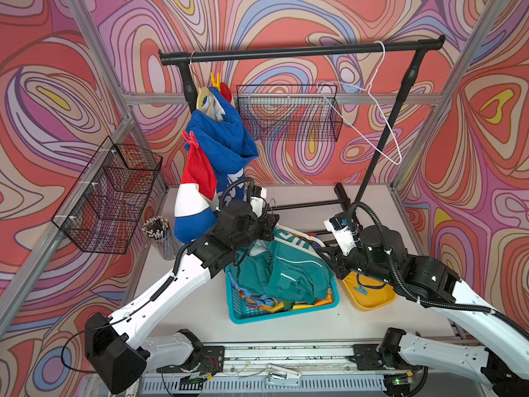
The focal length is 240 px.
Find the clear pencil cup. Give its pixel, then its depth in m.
(156, 230), 0.839 m
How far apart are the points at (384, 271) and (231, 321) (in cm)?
47.3
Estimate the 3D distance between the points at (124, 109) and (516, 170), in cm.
126.8
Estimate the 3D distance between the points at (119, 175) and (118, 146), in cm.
12.4
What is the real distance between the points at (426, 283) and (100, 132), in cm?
99.8
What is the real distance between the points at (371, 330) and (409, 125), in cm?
81.1
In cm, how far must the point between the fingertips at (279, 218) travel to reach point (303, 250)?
11.9
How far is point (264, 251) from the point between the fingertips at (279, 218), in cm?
15.1
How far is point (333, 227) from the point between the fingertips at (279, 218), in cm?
20.7
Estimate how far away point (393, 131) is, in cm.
104.4
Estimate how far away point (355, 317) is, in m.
0.840
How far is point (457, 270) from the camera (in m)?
0.860
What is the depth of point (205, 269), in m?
0.488
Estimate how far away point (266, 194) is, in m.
0.653
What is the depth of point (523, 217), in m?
0.631
